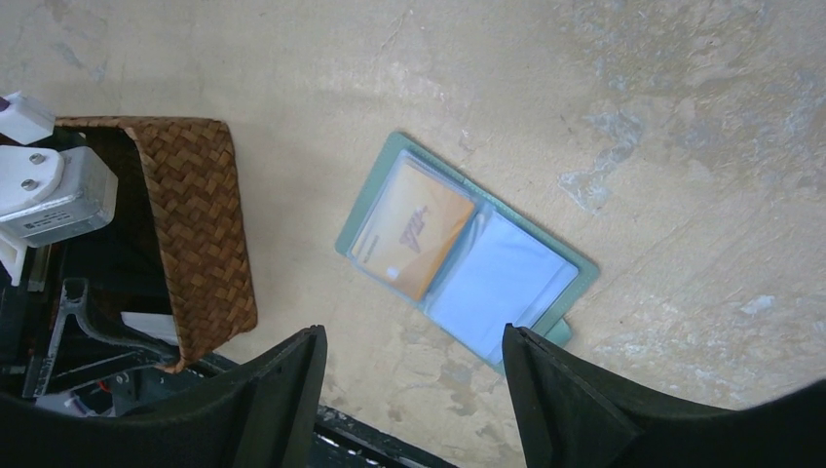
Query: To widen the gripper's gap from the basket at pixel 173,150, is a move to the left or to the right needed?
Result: right
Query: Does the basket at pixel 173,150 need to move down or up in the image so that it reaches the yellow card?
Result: down
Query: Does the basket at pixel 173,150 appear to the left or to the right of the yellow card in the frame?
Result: left
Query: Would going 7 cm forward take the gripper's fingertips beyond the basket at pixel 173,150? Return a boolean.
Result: false
